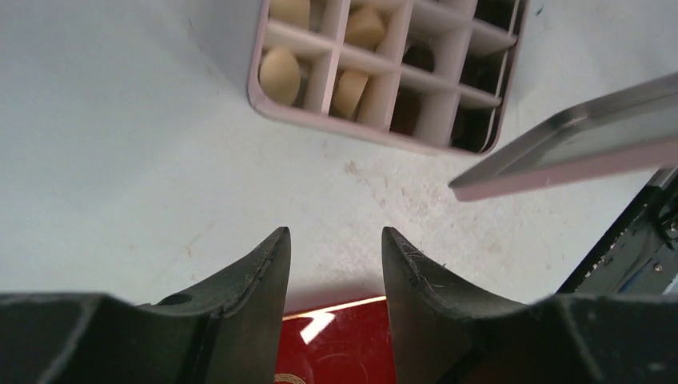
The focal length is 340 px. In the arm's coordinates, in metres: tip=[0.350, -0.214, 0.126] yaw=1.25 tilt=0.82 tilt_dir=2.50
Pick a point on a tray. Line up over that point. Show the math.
Tray: at (469, 30)
Spot straight below the gripper: (286, 197)
Offset right in the picture ~ 0.123 m
Offset up in the picture ~ 0.121 m
Picture right, in the arm's axes = (cos(yaw), sin(yaw)) = (cos(1.25), sin(1.25)) = (0.315, 0.949)
Picture up, in the arm's axes = (-sin(yaw), cos(yaw)) = (-0.949, 0.315)
Move = offset right * picture right + offset up * picture up = 0.123 * (0.315, 0.949) + 0.121 * (-0.949, 0.315) = (-0.076, 0.155) m
New position = tip + move = (0.350, -0.214) + (-0.076, 0.155) = (0.274, -0.059) m
Distance to move = sqrt((-0.076)**2 + 0.155**2) = 0.173 m
Lined up to begin with (within 0.02 m)? 0.173 >= 0.02, so no
